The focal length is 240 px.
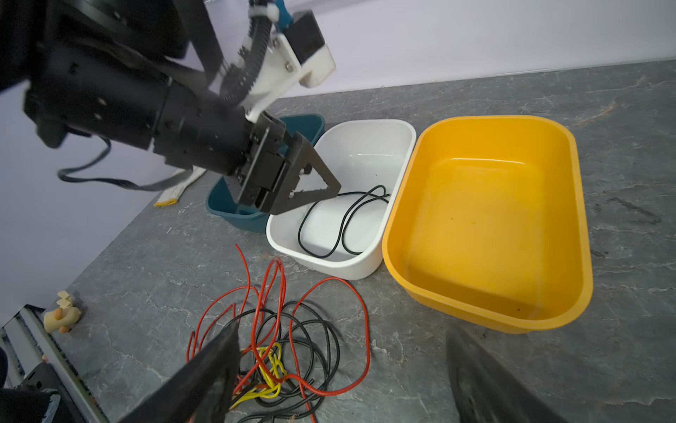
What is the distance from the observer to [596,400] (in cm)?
18.3

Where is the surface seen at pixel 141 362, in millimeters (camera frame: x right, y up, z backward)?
(-282, -210, -332)

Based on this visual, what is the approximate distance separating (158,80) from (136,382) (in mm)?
376

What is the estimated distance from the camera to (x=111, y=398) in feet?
1.029

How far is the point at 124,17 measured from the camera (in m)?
0.120

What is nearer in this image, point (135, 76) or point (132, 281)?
point (135, 76)

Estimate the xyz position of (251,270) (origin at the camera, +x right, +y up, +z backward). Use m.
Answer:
(-0.141, -0.099, -0.369)

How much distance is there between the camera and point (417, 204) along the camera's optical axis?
0.322m

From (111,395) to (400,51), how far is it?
0.758 metres

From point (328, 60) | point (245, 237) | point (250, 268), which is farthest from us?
point (245, 237)

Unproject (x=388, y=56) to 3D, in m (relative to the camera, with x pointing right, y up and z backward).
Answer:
(0.110, 0.328, -0.565)

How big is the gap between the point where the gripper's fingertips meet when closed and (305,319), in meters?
0.223

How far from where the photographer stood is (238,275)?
372 millimetres

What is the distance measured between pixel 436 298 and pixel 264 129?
189 mm

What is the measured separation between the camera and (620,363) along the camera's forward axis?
191mm

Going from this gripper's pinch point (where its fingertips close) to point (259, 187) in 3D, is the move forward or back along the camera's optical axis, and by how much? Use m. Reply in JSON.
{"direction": "forward", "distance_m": 0.094}

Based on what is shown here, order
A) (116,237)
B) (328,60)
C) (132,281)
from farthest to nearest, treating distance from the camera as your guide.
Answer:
1. (116,237)
2. (132,281)
3. (328,60)

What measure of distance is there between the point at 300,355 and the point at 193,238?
0.325 m

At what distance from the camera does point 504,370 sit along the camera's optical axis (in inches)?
2.69

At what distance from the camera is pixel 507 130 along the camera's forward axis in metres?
0.308

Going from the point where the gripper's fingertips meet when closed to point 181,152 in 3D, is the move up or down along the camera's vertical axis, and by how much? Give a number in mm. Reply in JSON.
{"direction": "up", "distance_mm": 84}

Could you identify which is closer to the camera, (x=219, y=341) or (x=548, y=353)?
(x=219, y=341)

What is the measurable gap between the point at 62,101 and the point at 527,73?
2.024 feet

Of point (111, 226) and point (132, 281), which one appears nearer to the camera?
point (132, 281)

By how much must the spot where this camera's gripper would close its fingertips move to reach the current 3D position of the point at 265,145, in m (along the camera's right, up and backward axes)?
(-0.056, 0.091, -0.081)

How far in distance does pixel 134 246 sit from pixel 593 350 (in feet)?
2.402

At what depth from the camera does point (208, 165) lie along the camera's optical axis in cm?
18.1
